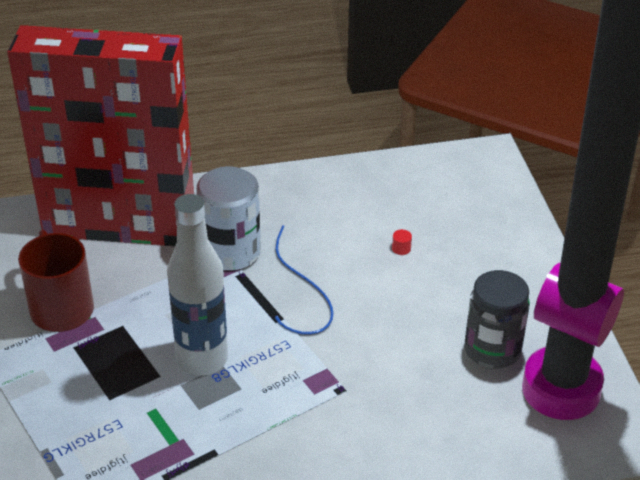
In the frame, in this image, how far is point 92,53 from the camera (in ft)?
4.612

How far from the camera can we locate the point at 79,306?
1466mm

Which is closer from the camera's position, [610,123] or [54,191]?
[610,123]

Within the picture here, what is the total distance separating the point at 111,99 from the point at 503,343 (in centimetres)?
51.9

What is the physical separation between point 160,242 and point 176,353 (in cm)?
20.2

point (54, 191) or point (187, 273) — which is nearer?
point (187, 273)

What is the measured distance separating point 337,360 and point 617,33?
553 millimetres

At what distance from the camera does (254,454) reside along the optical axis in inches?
53.19

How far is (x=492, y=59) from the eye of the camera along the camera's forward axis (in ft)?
7.857

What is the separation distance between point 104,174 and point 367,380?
401 millimetres

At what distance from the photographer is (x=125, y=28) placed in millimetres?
3288

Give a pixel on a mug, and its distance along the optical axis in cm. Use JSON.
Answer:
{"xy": [59, 293], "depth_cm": 143.6}

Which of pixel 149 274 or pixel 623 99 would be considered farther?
pixel 149 274

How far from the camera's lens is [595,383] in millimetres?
1381

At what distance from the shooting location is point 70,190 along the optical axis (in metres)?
1.540

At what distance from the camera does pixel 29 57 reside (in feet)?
4.630

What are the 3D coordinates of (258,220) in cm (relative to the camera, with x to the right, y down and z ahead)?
(-7.4, -2.4, 153.1)

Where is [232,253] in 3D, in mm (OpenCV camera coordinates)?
(-105, 16, 1530)
